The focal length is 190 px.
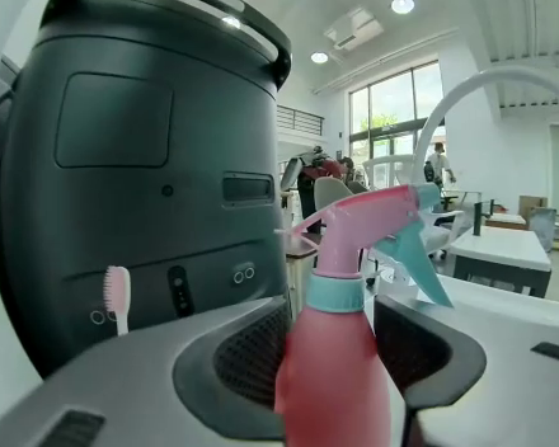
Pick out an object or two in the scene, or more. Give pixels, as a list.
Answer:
- spray bottle (330,387)

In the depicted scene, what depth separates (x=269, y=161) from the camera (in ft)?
1.352

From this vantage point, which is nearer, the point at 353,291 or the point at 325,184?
the point at 353,291

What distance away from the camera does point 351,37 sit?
3300 millimetres

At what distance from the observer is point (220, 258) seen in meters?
0.349

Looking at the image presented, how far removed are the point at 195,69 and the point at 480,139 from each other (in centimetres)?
505.5

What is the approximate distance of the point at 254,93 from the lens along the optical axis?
1.154 ft

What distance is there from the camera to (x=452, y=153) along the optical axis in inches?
117.57

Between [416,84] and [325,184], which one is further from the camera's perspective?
[416,84]

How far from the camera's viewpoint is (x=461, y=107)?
2.562 meters

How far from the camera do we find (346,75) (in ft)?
15.172

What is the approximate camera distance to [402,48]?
9.658 ft

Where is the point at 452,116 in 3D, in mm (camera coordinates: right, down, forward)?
(3789, -2451, 2785)

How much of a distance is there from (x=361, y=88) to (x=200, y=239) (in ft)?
22.677

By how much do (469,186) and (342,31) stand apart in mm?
5034

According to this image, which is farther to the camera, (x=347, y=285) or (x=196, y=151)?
(x=196, y=151)

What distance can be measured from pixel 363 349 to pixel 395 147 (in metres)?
5.721

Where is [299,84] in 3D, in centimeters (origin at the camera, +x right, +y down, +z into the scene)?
(45.6, -464.4, 550.2)
